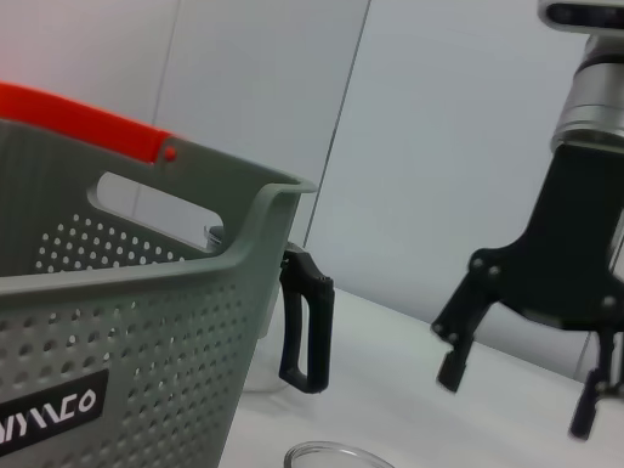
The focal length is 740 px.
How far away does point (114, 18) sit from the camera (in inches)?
23.18

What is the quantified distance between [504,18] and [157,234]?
590 millimetres

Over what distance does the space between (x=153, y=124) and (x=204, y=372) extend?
35.1cm

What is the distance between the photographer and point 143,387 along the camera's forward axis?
323 millimetres

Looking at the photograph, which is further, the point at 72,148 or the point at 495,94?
the point at 495,94

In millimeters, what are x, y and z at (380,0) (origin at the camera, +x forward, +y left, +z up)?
(954, -88, 299)

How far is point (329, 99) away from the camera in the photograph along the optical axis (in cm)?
93.7

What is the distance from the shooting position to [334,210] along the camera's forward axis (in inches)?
39.80

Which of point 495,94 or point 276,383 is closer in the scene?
point 276,383

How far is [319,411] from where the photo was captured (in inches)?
23.51

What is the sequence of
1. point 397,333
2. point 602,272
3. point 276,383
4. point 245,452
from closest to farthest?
point 602,272 < point 245,452 < point 276,383 < point 397,333

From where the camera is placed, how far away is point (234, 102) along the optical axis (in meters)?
0.761

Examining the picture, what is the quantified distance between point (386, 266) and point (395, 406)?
0.360 m

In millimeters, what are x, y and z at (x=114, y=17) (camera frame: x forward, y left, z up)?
(588, 154, 170)

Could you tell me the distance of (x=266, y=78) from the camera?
79.8cm

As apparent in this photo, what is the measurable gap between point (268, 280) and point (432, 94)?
23.91 inches

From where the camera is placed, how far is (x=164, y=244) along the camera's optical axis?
0.482 metres

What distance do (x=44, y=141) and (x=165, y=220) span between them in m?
0.225

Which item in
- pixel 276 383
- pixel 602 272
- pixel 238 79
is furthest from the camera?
pixel 238 79

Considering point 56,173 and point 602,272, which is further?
point 56,173

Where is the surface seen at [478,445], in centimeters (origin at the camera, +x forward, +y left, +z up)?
(61.5, -13.9, -17.6)

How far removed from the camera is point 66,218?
1.676 feet

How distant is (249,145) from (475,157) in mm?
299
